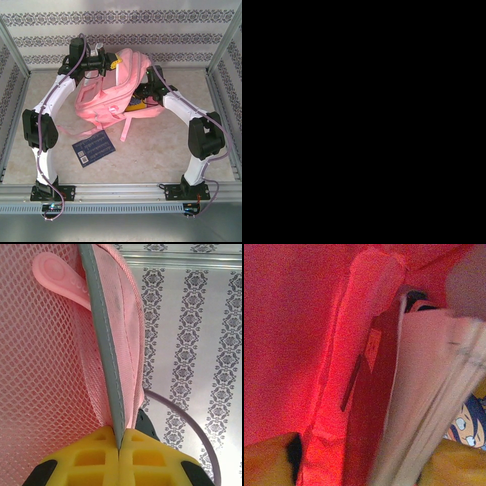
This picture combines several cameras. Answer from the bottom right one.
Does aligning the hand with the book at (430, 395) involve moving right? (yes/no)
yes
